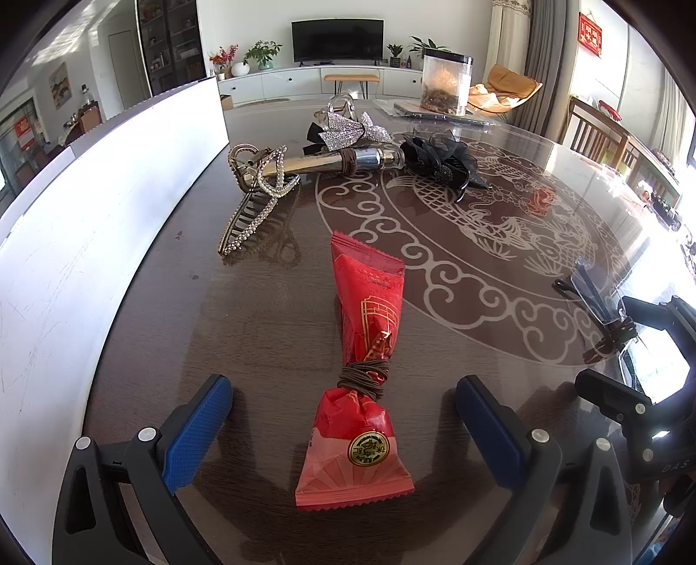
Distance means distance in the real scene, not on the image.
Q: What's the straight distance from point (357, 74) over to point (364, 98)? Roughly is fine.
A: 11 inches.
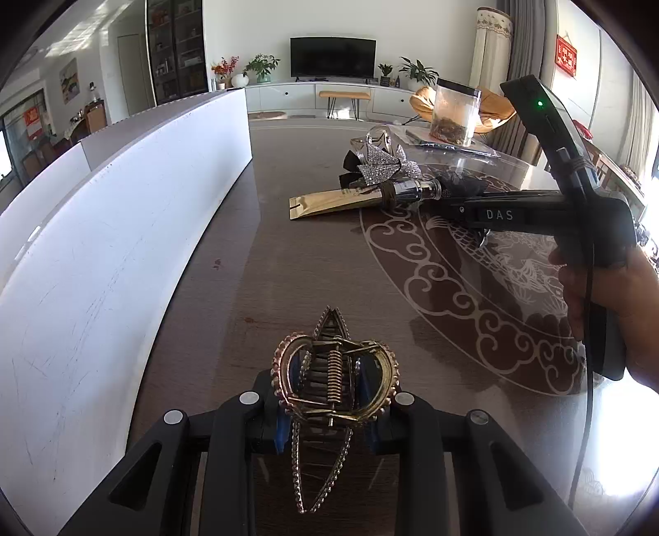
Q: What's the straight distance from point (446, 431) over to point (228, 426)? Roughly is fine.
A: 3 inches.
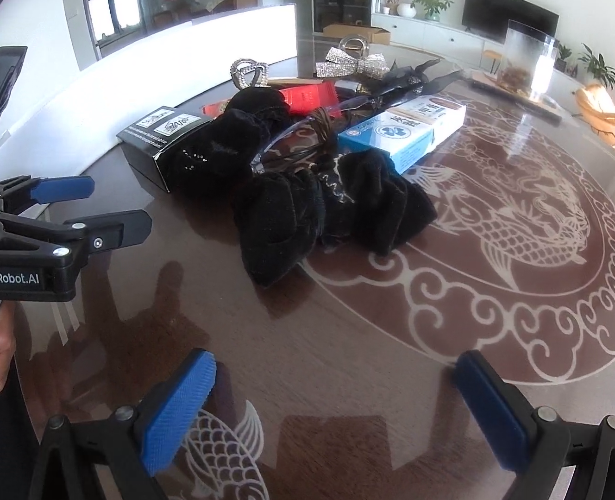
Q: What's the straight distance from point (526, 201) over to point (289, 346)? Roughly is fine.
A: 8 inches.
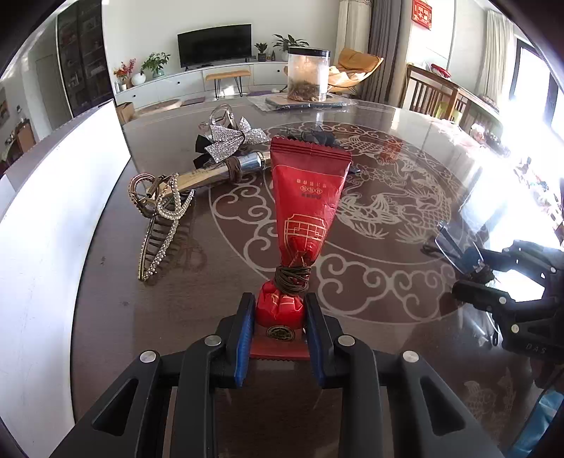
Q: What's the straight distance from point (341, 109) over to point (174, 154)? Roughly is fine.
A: 14 inches.
